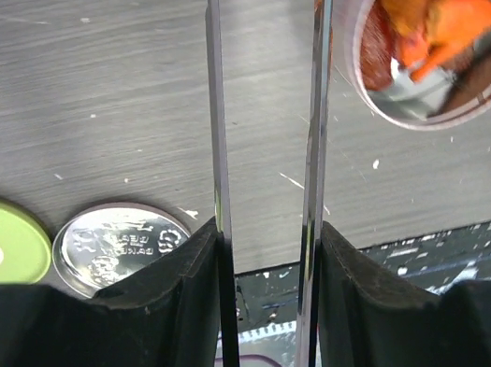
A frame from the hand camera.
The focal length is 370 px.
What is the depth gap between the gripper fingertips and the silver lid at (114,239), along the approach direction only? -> 4.1 in
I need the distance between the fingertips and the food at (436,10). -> 7.9 in
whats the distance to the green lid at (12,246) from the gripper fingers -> 12.1 in
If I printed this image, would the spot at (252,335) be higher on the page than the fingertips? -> no
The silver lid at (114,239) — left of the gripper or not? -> yes
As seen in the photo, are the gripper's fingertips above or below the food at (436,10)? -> below
